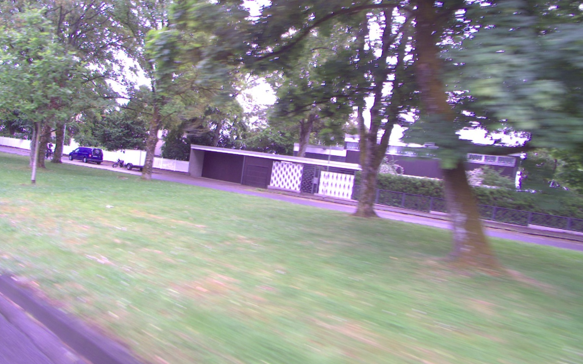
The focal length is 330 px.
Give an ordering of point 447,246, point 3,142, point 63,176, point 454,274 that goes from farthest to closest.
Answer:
1. point 3,142
2. point 63,176
3. point 447,246
4. point 454,274

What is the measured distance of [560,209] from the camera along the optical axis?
5.65m

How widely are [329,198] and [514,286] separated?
23399mm

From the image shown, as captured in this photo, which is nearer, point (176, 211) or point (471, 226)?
point (471, 226)

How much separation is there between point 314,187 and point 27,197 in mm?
24635

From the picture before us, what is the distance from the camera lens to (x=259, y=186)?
107 ft

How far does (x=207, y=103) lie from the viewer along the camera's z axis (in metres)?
6.92

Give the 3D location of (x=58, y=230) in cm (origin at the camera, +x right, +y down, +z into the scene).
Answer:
(-431, 86, 606)

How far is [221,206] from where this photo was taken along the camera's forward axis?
1232 cm

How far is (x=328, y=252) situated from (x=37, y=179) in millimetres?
14177

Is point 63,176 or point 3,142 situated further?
point 3,142

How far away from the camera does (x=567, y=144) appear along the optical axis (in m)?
4.49

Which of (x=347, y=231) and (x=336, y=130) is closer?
(x=347, y=231)

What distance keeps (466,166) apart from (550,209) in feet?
4.99

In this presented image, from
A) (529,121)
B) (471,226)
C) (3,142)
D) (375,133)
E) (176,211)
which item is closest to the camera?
(529,121)

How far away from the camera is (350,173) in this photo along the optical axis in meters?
28.1

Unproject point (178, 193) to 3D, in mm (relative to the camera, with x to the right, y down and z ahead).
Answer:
(-5373, 517, 15558)

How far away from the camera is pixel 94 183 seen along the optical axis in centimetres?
1553

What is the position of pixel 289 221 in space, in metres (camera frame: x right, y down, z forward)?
(-0.07, 1.27, 10.82)

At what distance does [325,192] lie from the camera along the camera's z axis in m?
29.2

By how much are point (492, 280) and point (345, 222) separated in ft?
20.9

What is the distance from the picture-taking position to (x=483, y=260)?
5.93 meters

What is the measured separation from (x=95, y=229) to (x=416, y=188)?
23566 mm
